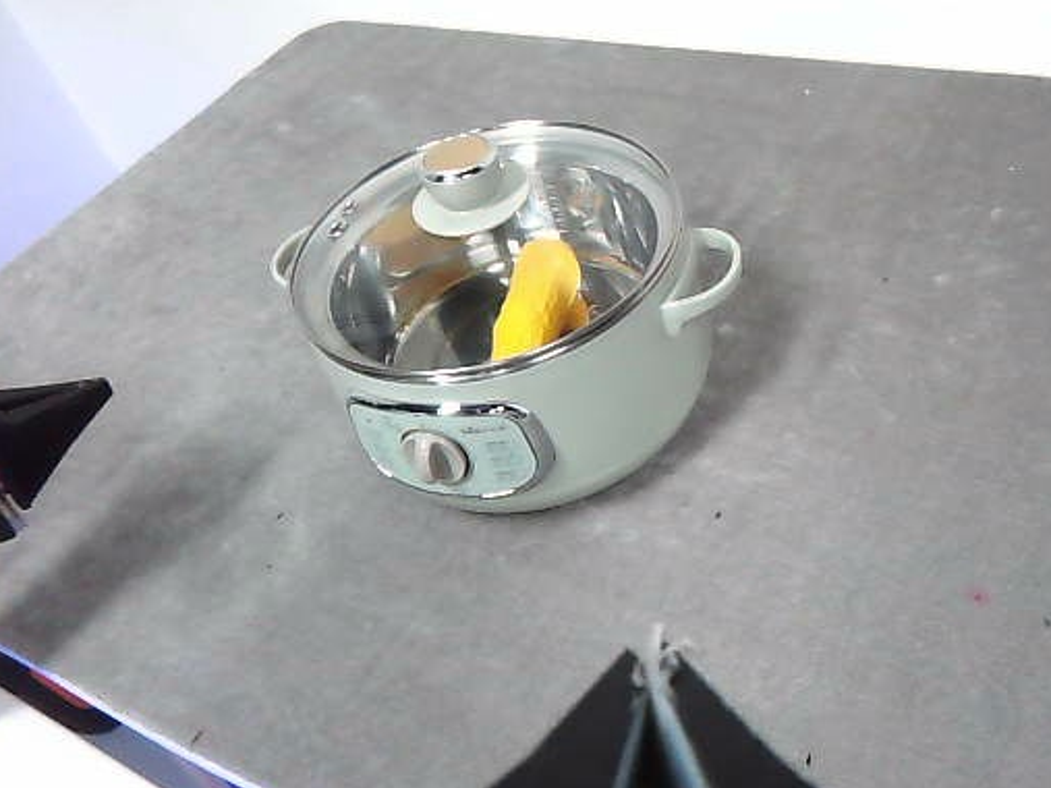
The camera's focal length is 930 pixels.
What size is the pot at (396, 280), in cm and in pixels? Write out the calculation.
Actual size ≈ 21.7 cm
Edge pixels: (345, 404), (684, 225)
Apparent size = sqrt((684 - 345)^2 + (404 - 225)^2) = 383 px
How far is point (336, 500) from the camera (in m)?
0.628
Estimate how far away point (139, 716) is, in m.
0.546
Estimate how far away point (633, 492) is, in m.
0.593
